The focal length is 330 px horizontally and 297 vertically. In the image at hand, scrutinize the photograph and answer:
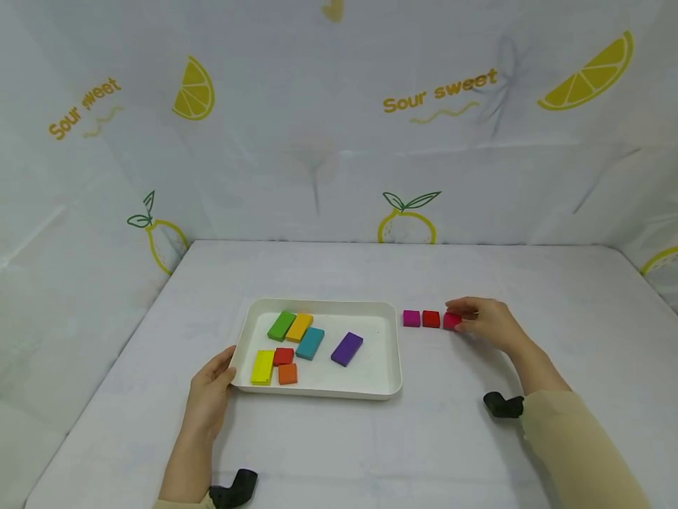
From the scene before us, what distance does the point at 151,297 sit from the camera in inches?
26.18

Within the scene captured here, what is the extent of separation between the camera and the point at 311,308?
633 mm

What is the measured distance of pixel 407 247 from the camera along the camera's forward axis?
76.8 centimetres

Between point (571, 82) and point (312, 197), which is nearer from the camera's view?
point (571, 82)

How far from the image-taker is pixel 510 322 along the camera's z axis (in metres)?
0.501

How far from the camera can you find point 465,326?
0.559 meters

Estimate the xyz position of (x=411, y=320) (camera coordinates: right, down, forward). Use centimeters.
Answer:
(13.3, 13.5, 61.3)

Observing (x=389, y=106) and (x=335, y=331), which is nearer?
(x=389, y=106)

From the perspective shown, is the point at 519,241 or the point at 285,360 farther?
the point at 519,241

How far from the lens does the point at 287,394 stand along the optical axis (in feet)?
1.676

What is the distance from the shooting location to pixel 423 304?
63.1 cm

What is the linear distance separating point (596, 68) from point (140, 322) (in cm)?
89.6

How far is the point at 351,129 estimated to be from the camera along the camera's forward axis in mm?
580

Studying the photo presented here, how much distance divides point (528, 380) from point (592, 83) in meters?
0.490

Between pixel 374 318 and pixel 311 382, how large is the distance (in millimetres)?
174

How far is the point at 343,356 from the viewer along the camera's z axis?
1.816ft

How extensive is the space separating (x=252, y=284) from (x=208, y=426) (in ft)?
1.089

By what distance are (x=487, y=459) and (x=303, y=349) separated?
30.8 cm

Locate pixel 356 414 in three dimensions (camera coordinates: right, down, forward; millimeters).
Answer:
(25, 260, 485)

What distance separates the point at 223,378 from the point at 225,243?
16.14 inches

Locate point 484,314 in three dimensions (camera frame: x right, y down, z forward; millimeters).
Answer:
(227, 105, 524)
